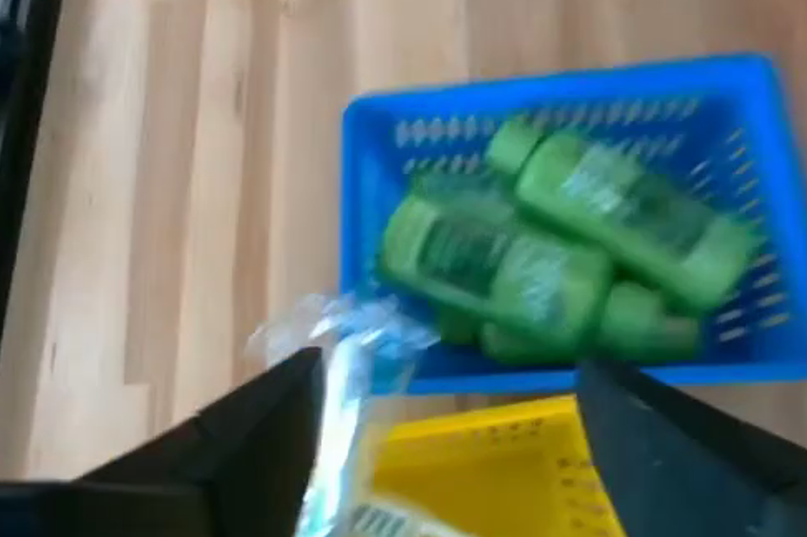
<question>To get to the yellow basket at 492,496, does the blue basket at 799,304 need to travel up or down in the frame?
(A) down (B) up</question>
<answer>(A)</answer>
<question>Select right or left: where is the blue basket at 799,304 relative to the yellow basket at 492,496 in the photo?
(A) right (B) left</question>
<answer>(A)</answer>
